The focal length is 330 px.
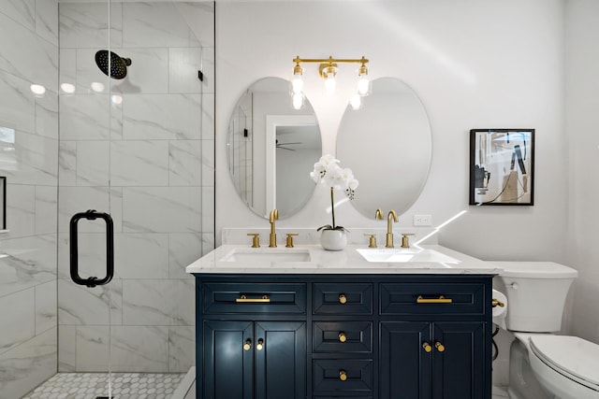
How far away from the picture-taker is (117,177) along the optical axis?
1.23 metres

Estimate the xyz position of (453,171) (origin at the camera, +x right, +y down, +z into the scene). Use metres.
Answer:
(1.04, -0.19, 2.24)

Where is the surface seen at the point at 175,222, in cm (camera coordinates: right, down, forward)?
(-66, 13, 177)

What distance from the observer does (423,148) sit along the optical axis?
2.22 meters

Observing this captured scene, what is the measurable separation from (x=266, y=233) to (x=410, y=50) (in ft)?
5.14

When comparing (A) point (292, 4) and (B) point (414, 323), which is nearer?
(B) point (414, 323)

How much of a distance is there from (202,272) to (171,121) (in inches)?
30.6

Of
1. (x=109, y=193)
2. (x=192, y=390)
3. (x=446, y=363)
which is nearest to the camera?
(x=109, y=193)

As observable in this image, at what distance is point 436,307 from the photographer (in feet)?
5.20

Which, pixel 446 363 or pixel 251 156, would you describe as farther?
pixel 251 156

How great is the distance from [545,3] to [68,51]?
2.78 metres

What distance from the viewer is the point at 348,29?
223cm

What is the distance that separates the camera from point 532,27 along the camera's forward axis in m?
2.22

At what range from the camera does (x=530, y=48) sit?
2.22 metres

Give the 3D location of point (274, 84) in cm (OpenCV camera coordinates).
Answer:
(-17, -78, 223)

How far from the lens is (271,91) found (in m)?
2.22

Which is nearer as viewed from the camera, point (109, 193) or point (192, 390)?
point (109, 193)

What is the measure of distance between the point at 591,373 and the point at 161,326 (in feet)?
6.35

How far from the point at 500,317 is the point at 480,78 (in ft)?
5.04

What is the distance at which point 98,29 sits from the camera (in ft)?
3.71

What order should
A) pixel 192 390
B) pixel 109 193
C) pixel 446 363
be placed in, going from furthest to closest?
1. pixel 192 390
2. pixel 446 363
3. pixel 109 193

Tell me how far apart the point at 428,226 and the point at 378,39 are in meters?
1.31

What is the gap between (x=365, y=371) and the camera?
1.57 metres
